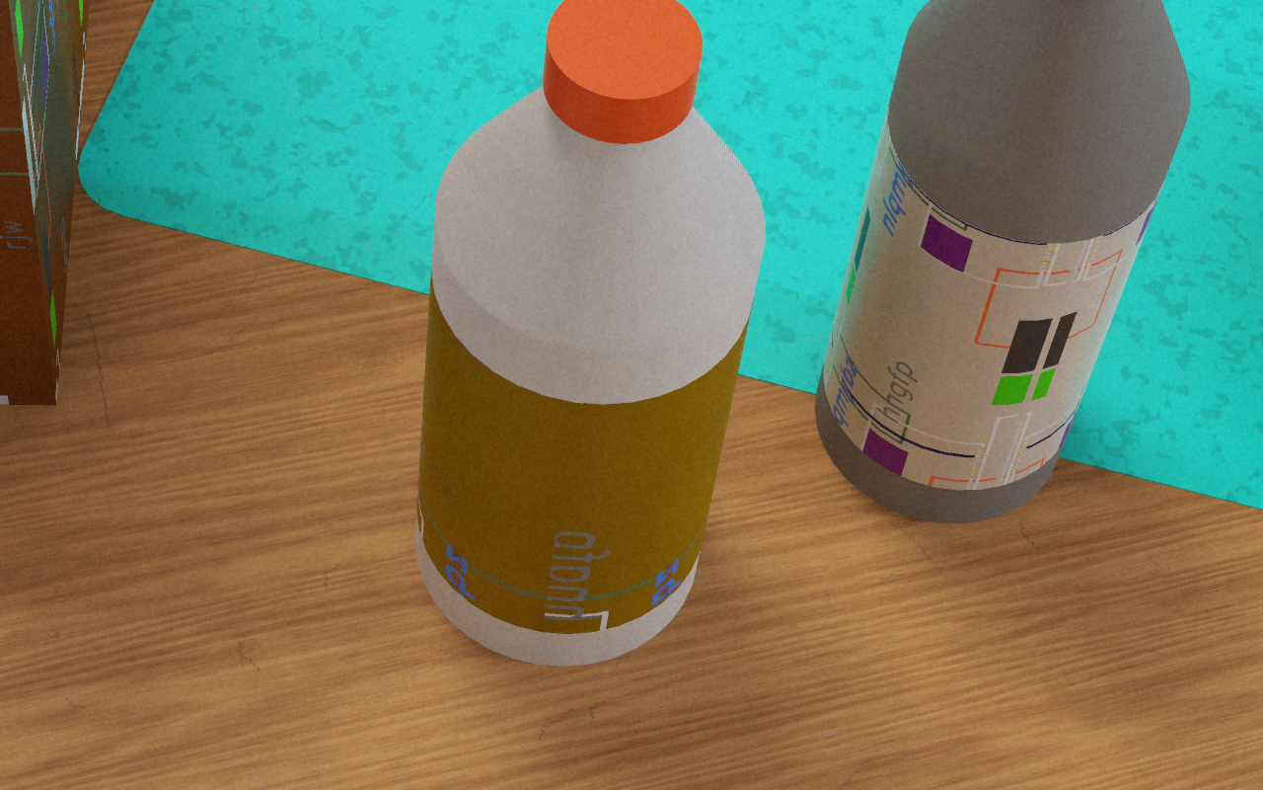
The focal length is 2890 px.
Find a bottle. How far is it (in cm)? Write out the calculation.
Position in the image: (583, 344)
Edges: (428, 320), (744, 341)
Size in the image = √((744 - 428)² + (341 - 320)²) = 317 px
Real size ≈ 6.7 cm
Depth = focal length · real size / size in the image = 2890 · 6.7 / 317 = 61.1 cm
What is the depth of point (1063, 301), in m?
0.64
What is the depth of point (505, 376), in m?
0.59
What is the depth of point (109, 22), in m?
0.78
